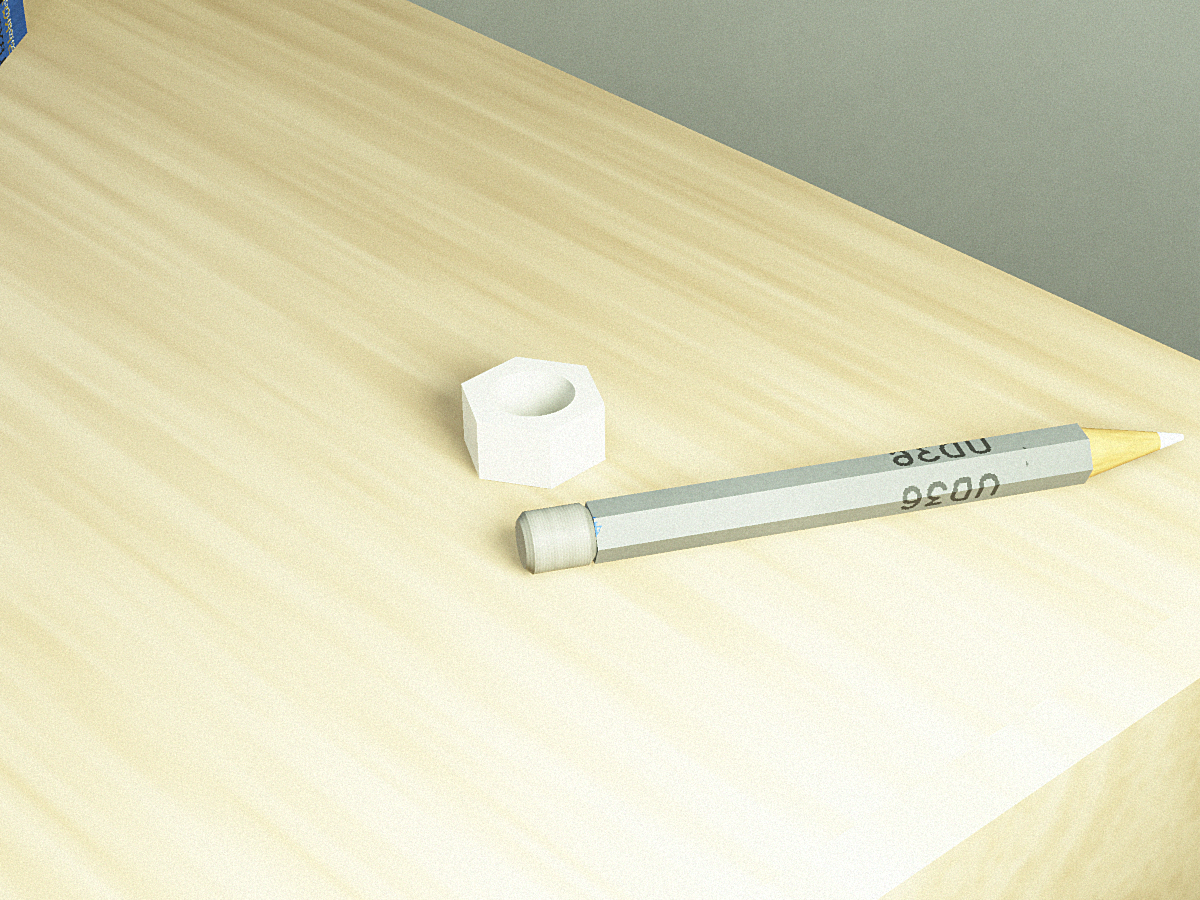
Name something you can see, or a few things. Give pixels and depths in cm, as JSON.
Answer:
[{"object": "nut", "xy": [533, 422], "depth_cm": 39.5}]

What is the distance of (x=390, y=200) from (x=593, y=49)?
1.917 feet

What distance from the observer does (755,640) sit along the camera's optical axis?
0.37 metres

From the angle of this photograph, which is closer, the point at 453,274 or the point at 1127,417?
the point at 1127,417

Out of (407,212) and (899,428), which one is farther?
(407,212)

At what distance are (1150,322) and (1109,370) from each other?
610mm

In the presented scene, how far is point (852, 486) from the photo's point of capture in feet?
1.26

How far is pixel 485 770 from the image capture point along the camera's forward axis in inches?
13.58

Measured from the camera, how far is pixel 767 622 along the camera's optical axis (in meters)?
0.37

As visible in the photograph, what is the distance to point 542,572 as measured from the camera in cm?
37.9

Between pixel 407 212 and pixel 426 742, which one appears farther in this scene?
pixel 407 212

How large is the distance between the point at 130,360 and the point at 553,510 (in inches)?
3.55

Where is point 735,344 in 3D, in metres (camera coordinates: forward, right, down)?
(0.433, 0.022, -0.017)

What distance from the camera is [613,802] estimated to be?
0.34 metres

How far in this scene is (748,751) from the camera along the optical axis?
1.139 ft

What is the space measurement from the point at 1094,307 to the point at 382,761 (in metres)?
0.72

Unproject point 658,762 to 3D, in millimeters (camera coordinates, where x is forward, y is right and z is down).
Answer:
(346, 7, 40)

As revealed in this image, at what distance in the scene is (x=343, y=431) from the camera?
41.3cm
